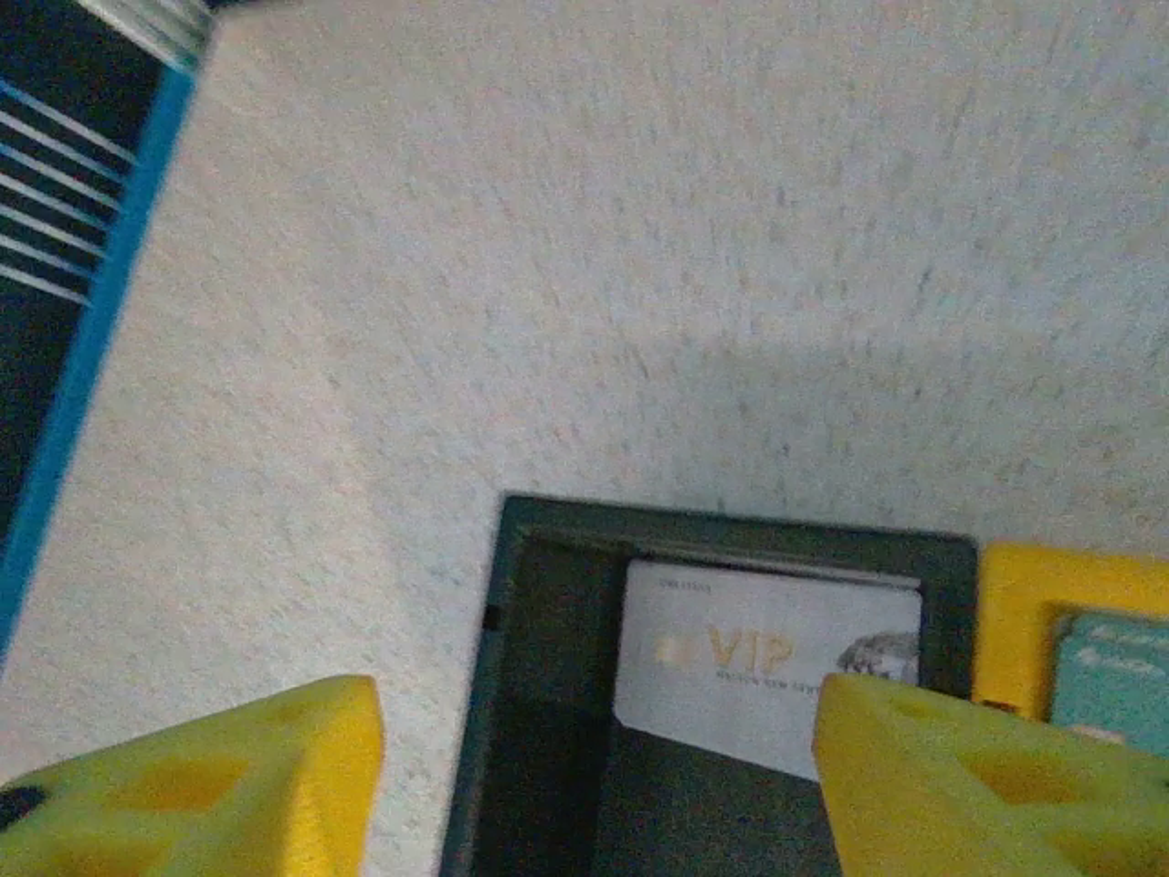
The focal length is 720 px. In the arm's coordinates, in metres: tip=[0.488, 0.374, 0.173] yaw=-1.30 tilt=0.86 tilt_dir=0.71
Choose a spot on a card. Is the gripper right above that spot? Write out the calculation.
Card: pixel (727, 649)
Going straight down, the gripper lands at: (819, 680)
Error right in the picture ≈ -0.025 m
Error up in the picture ≈ 0.010 m
Picture right, in the arm's axes = (cos(yaw), sin(yaw)) = (cos(-1.30), sin(-1.30)) = (0.267, -0.964)
Picture up, in the arm's axes = (-sin(yaw), cos(yaw)) = (0.964, 0.267)
Move = error right × picture right + error up × picture up = -0.025 × (0.267, -0.964) + 0.010 × (0.964, 0.267) = (0.003, 0.027) m
New position = tip + move = (0.488, 0.374) + (0.003, 0.027) = (0.491, 0.401) m
Distance to move = √(0.003² + 0.027²) = 0.027 m
Lined up (within 0.02 m)? 0.027 ≥ 0.02, so no
